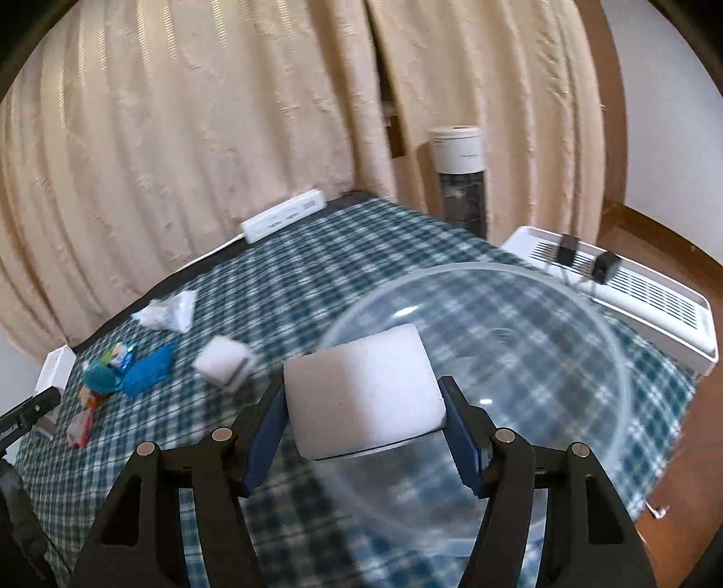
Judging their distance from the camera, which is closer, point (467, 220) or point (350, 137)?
point (350, 137)

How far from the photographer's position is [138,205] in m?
0.408

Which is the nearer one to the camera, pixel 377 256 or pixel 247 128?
pixel 377 256

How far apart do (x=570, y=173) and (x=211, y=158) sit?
1064 millimetres

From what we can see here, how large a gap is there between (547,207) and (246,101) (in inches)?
37.92

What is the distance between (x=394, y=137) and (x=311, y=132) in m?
0.191

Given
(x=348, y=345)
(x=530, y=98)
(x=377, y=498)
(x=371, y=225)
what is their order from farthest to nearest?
(x=530, y=98), (x=371, y=225), (x=377, y=498), (x=348, y=345)

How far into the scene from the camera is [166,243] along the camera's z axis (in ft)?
1.601

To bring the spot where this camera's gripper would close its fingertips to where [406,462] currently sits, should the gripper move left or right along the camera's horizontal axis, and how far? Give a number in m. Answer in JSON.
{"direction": "right", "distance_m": 0.028}

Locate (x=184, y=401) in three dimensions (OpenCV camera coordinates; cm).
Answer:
(-18.9, 10.1, 24.1)

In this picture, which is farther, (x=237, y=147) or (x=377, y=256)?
(x=237, y=147)

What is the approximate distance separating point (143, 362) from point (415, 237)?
412mm

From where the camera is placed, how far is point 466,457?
0.237ft

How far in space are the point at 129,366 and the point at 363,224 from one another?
0.449 m

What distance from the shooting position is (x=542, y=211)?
2.530 ft

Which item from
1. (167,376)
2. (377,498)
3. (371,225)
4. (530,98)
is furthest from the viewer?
(530,98)

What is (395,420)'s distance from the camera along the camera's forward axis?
9.5cm

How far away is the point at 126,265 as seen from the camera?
463 mm

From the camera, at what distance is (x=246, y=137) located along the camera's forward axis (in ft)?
1.483

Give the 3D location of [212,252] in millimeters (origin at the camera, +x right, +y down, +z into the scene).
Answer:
(-320, -117, 529)

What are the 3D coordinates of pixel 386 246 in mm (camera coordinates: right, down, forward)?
(33, -82, 373)

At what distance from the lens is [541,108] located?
55.9 cm

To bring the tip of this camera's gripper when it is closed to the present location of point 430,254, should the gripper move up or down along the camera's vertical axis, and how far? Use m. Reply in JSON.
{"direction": "up", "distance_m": 0.099}

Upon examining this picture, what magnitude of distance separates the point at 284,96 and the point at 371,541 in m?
0.623

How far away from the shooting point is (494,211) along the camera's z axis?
0.755 m

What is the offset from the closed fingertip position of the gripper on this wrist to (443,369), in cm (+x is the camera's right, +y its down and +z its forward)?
(6.1, 1.2, 7.5)

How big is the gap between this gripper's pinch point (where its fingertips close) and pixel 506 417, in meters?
0.107
